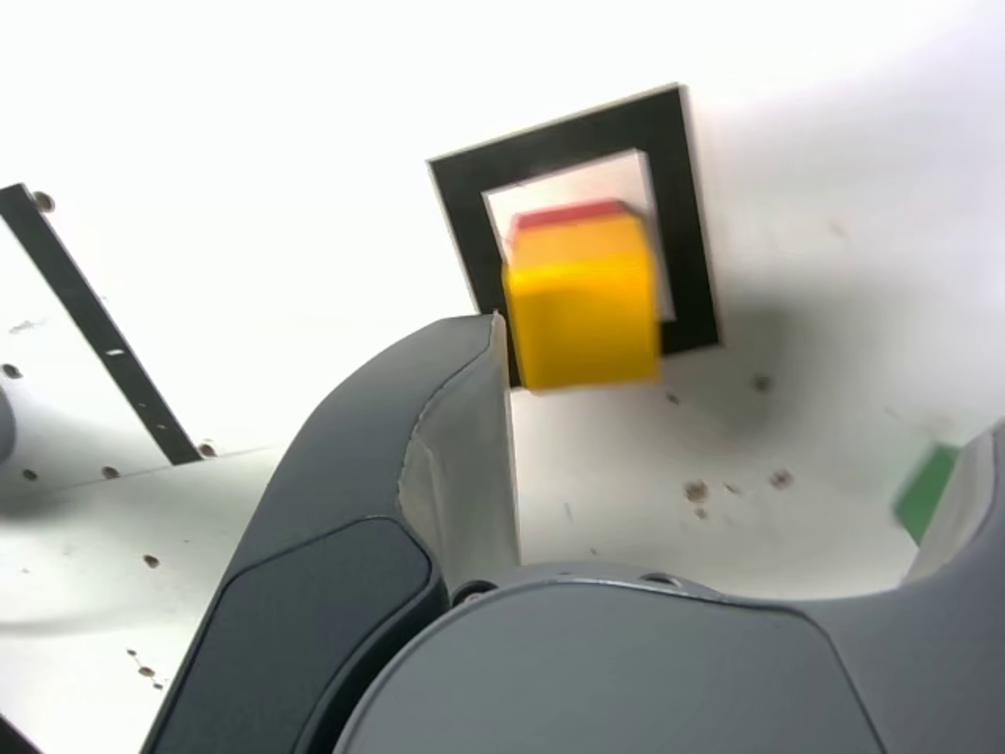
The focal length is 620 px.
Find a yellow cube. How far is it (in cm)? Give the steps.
Position in the image: (581, 300)
Opposite edges: (507, 301), (656, 287)
Apparent size = sqrt((656 - 507)**2 + (301 - 287)**2) = 150 px
True size ~ 4.1 cm
Distance from the camera = focal length * true size / apparent size = 620 * 4.1 / 150 = 16.9 cm
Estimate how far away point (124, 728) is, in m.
0.47
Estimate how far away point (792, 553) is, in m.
0.31
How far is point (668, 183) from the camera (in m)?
0.23
